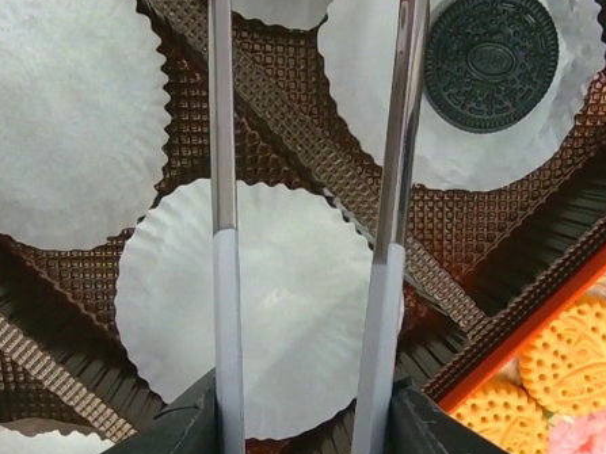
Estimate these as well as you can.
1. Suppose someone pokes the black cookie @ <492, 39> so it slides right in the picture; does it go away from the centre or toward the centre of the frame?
away from the centre
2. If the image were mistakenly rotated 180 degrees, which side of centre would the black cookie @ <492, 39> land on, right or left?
left
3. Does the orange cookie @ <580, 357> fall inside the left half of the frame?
no
